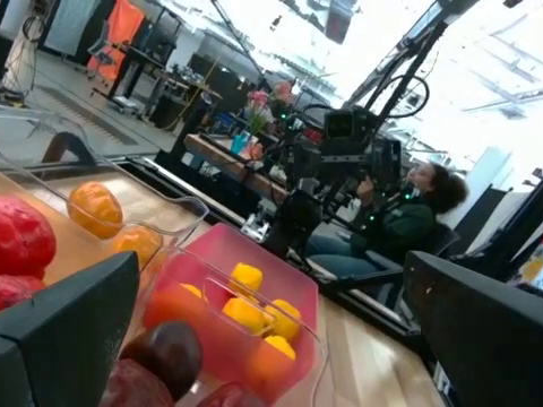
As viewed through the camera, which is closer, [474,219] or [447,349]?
[447,349]

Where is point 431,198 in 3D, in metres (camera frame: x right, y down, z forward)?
(0.925, -0.029, 2.204)

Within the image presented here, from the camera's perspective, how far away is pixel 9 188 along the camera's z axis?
346 millimetres

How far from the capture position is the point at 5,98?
3179mm

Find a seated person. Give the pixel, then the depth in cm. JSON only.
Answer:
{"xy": [410, 215], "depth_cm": 215.4}

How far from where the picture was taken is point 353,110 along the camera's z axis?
1.994 ft

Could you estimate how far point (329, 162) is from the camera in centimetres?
60.2

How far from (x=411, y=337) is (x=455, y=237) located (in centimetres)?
164.2

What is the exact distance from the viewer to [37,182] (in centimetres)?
49.9

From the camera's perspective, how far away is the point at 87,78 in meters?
5.497

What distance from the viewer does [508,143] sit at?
453.2cm

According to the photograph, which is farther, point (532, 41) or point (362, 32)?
point (362, 32)

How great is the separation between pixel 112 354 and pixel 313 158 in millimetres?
514

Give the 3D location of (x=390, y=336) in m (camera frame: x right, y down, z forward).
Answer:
(0.243, 0.273, 0.768)

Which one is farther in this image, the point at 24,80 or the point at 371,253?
the point at 24,80

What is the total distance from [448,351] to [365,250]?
7.317 feet

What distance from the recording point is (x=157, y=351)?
26.4 centimetres

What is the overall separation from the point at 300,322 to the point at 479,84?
504.7 centimetres
